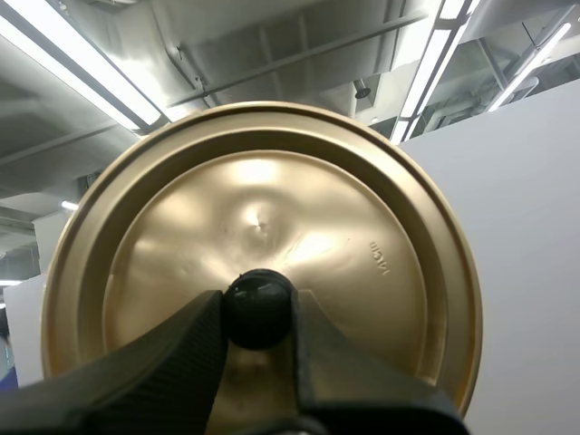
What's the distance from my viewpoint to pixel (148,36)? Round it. 1.8 m
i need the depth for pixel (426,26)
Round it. 2.2 m
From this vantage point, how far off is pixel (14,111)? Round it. 2.0 m
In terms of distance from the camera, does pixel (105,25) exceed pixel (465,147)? Yep
